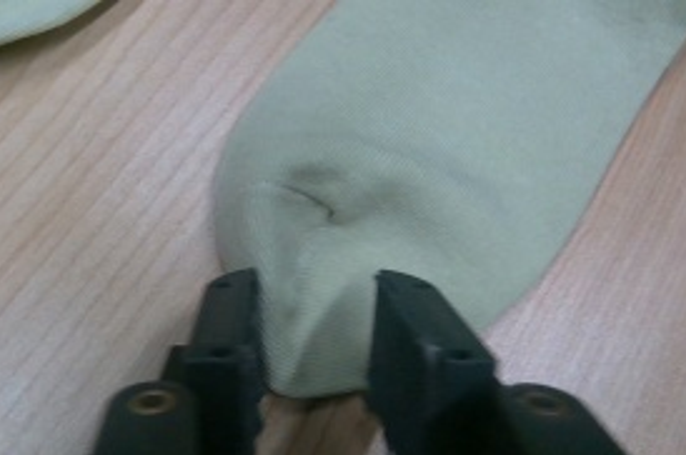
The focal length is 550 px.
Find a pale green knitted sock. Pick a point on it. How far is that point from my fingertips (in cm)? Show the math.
Where the fingertips would meet: pixel (311, 336), depth ≈ 11.4 cm
Pale green knitted sock: pixel (426, 138), depth ≈ 12.6 cm
Ahead = object depth - fingertip depth = 12.6 - 11.4 = 1.2 cm
Right of the fingertips ≈ 2.8 cm
Down from the fingertips ≈ -4.5 cm
Straight-line distance = sqrt(ahead^2 + right^2 + down^2) = sqrt(1.2^2 + 2.8^2 + (-4.5)^2) = 5.4 cm
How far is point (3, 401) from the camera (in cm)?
10.6
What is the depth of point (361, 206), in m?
0.105
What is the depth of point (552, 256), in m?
0.119
